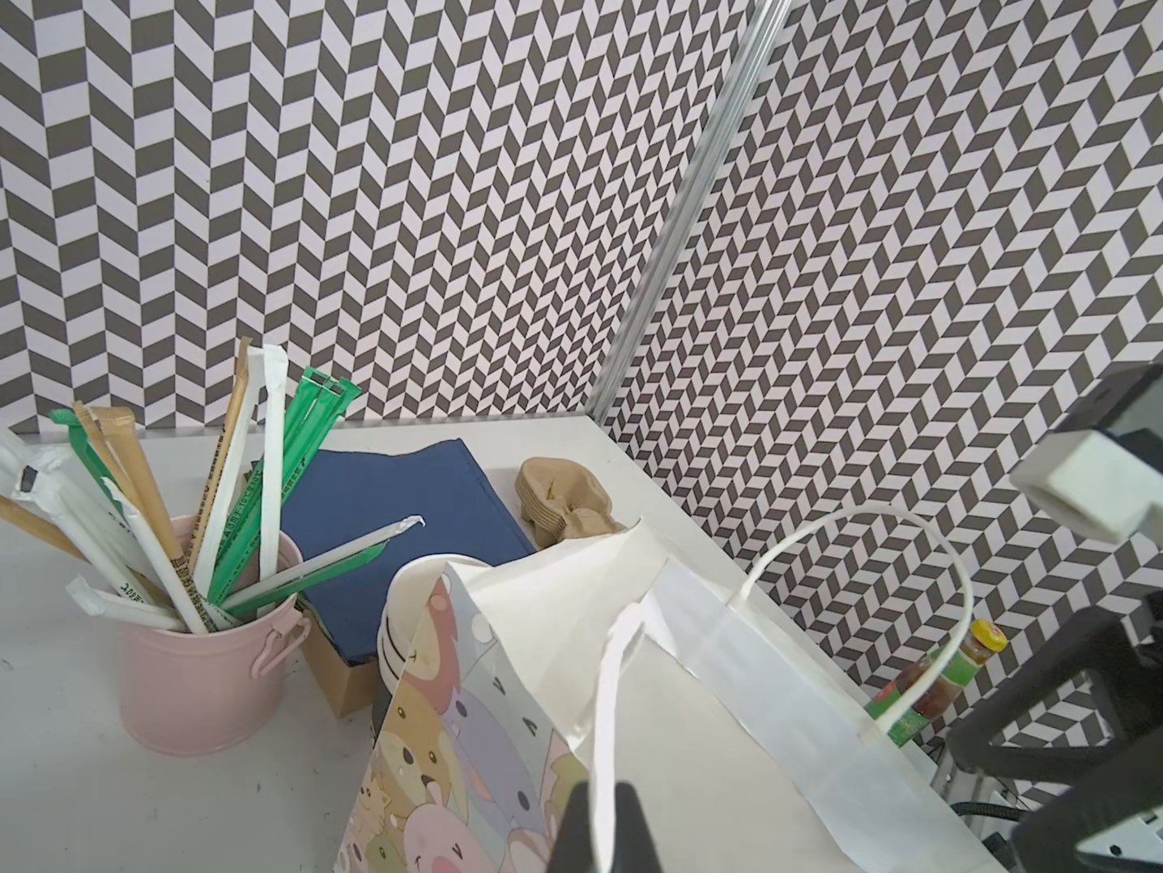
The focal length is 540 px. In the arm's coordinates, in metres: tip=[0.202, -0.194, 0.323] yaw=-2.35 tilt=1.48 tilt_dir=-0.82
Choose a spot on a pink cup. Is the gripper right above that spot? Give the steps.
Pink cup: pixel (200, 682)
Spot straight below the gripper: (577, 799)
Error right in the image ≈ -0.137 m
Error up in the image ≈ 0.160 m
Image right, in the arm's axes = (cos(yaw), sin(yaw)) = (cos(-2.35), sin(-2.35)) = (-0.703, -0.711)
Image up, in the arm's axes = (-sin(yaw), cos(yaw)) = (0.711, -0.703)
Move = error right × image right + error up × image up = -0.137 × (-0.703, -0.711) + 0.160 × (0.711, -0.703) = (0.210, -0.015) m
New position = tip + move = (0.202, -0.194) + (0.210, -0.015) = (0.412, -0.209) m
Distance to move = √(0.210² + (-0.015)²) = 0.211 m
Lined up (within 0.02 m)? 0.211 ≥ 0.02, so no
